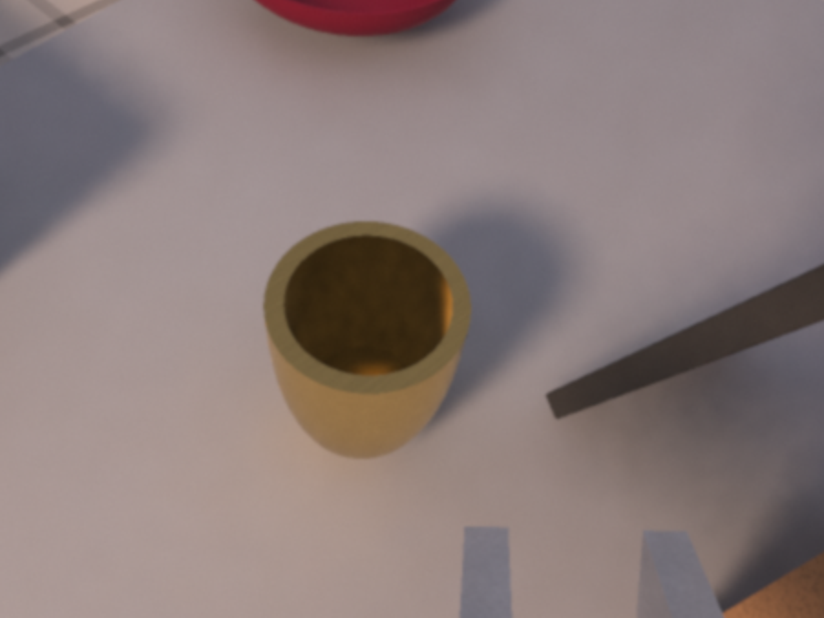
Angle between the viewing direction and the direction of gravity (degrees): 33
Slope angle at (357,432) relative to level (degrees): 86
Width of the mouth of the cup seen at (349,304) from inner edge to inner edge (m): 0.039
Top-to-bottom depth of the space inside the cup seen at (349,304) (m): 0.046
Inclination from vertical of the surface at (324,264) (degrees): 1
